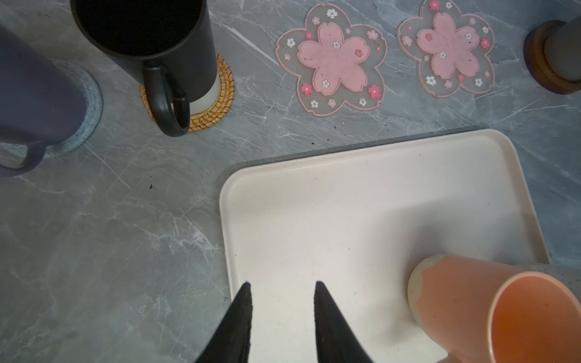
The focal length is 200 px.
**Question:** The rattan coaster seen at 207,119 or point 412,76, farther from camera?
**Answer:** point 412,76

**Question:** Point 444,79 or point 371,224, farther from camera?
**Answer:** point 444,79

**Question:** Estimate how far from the lens the blue coaster seen at 89,119 is. (in centimeters) No need to be exact. Leave out the unit.
**Answer:** 23

**Question:** Distance, the rattan coaster seen at 207,119 to the blue coaster seen at 89,119? (in centimeters) No need to be exact. Leave out the unit.
**Answer:** 13

